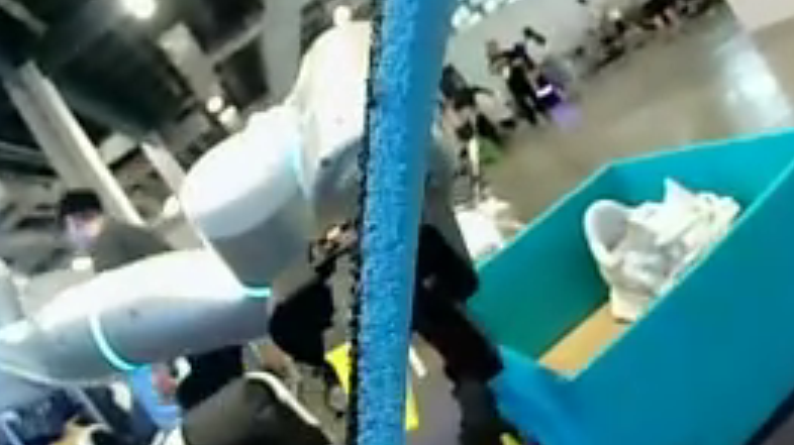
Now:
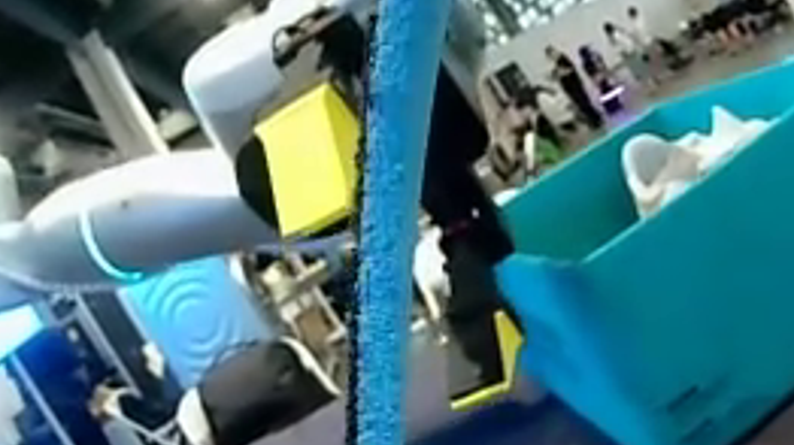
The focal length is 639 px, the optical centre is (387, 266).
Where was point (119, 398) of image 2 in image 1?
[90, 434]
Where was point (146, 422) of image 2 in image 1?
out of view
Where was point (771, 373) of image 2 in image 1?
[728, 435]
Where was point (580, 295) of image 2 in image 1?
[572, 400]
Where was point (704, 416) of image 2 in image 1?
out of view
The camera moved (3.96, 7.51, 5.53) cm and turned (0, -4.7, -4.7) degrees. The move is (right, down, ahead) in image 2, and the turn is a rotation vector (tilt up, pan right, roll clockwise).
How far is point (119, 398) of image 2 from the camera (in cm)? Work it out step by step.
Match in image 1: (90, 434)
Lens distortion: too large to triangulate
Depth ≈ 411.5 cm
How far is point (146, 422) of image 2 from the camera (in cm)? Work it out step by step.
Match in image 1: out of view, so can't triangulate
Depth ≈ 414.9 cm
